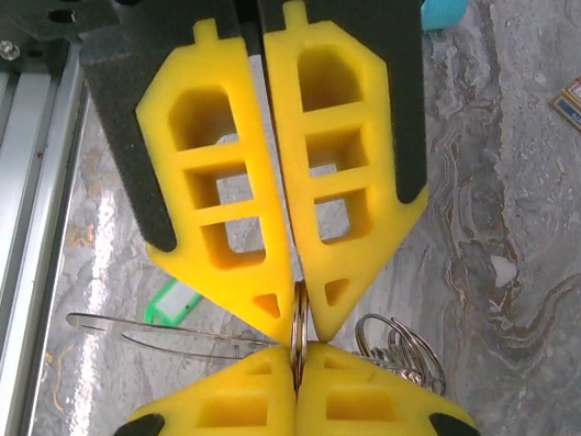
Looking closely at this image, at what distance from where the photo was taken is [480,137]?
329 mm

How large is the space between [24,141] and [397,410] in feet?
1.036

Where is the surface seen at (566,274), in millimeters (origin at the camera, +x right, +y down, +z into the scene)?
(192, 39, 296)

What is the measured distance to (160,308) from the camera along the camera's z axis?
261 millimetres

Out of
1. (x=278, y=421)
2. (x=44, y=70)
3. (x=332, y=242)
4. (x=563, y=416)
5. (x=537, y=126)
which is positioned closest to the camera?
(x=278, y=421)

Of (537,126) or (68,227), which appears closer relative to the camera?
(68,227)

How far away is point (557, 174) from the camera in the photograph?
325 millimetres

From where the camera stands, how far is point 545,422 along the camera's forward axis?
0.261 meters

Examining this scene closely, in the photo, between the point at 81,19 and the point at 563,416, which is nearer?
the point at 81,19

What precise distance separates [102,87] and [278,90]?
2.9 cm

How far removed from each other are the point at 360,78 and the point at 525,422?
271 millimetres

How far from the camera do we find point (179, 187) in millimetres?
76

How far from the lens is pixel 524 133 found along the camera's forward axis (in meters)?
0.335

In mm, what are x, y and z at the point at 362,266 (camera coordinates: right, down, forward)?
(14, 9, 85)

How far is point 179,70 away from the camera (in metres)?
0.069

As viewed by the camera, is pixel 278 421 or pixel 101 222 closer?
pixel 278 421

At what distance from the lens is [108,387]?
0.804ft

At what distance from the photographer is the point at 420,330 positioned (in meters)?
0.274

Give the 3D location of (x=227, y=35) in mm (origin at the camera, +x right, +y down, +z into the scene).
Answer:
(-10, -30, 69)

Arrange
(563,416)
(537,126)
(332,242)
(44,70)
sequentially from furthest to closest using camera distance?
1. (537,126)
2. (44,70)
3. (563,416)
4. (332,242)

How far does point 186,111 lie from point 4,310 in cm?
24.7

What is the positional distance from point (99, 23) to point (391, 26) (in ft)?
0.188

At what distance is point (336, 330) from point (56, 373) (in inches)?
8.69
